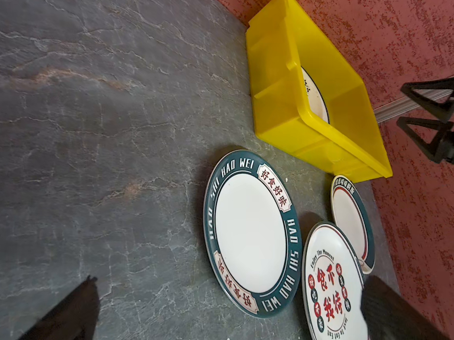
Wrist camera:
Input: Does the end effector have to travel left to line up with the pale plate located at 253,238?
(A) Yes (B) No
Output: (B) No
Input: How far ahead, along the approach direction, is the pale plate located at 253,238 from the gripper fingers?
(A) 7.1 inches (B) 1.2 inches (C) 2.2 inches (D) 3.9 inches
Output: (A) 7.1 inches
